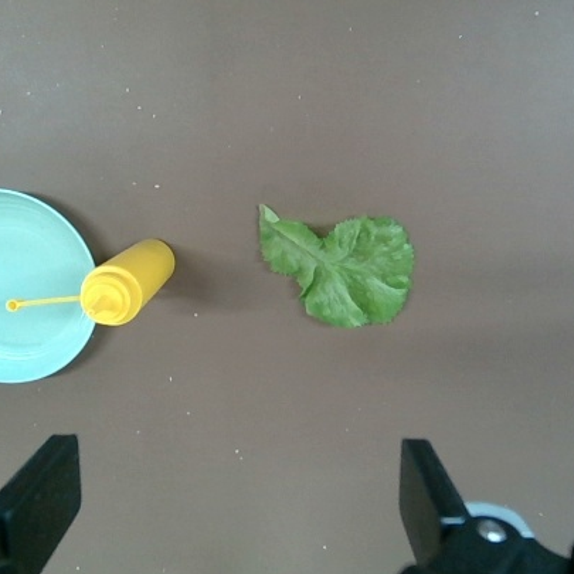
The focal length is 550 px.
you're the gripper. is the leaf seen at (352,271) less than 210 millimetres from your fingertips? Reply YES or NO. NO
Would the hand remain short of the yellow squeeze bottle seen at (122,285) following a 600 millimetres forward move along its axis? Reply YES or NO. NO
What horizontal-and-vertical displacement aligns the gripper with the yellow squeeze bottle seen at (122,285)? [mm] 104 left and 7 up
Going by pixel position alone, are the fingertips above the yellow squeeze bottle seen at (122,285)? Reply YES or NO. NO
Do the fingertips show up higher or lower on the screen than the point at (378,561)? higher
